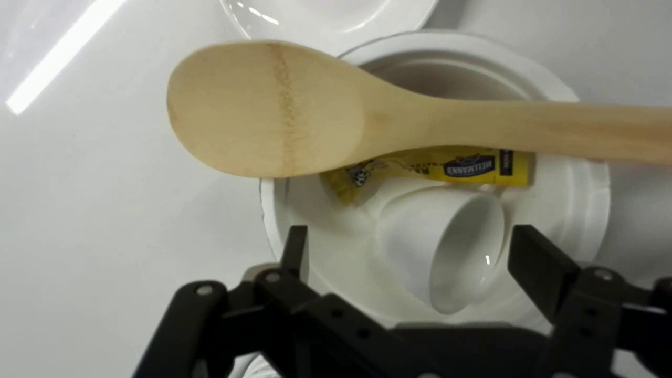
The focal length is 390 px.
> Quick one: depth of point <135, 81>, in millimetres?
Close to 241 mm.
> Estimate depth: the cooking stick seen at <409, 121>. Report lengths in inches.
Somewhere near 5.8 in.
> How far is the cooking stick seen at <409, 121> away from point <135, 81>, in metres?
About 0.186 m.
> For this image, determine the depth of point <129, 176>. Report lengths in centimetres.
The camera is 26.4 cm from point <129, 176>.
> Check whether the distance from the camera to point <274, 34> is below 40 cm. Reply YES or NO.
YES
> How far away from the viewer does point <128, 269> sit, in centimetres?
29.1 cm, roughly.
